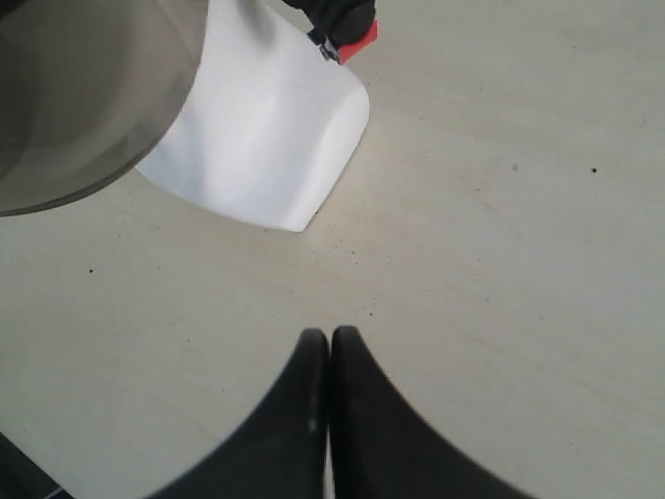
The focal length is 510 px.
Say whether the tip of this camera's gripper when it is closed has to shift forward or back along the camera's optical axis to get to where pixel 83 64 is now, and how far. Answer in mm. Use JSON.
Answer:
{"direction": "forward", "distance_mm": 52}

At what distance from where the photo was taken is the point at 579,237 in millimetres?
335

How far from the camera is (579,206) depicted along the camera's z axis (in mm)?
342

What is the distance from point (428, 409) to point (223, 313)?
0.156m

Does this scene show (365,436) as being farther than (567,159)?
No

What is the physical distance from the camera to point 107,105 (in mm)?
188

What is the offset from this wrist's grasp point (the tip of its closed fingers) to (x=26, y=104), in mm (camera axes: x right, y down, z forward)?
(-100, -73, 50)

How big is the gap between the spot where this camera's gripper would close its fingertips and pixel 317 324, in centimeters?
23.7

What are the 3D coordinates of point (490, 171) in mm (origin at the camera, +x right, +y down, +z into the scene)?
(113, -40, 363)

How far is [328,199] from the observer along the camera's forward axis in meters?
0.382

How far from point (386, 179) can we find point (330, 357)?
28.7 cm

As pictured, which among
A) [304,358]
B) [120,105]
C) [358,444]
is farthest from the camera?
[120,105]

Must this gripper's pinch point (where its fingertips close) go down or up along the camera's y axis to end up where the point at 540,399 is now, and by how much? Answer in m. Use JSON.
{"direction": "down", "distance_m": 0.071}

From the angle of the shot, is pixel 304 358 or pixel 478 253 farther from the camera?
pixel 478 253

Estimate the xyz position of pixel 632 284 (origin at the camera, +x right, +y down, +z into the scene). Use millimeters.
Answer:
(186, 35, 320)

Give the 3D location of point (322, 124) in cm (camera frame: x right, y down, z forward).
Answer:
(-0.5, -6.7, 32.9)

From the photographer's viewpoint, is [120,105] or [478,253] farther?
[478,253]

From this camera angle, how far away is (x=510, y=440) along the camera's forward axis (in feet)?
1.005

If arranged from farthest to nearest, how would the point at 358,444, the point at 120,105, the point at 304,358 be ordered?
1. the point at 120,105
2. the point at 304,358
3. the point at 358,444

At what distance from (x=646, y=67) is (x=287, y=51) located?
0.834 ft

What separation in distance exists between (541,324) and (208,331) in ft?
0.743

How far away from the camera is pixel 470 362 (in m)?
0.325

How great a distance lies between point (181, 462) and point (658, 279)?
32.9cm

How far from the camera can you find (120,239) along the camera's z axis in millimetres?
415

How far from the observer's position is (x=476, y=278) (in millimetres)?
340

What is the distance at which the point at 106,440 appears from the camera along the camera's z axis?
36.7 cm

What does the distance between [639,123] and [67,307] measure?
443 mm
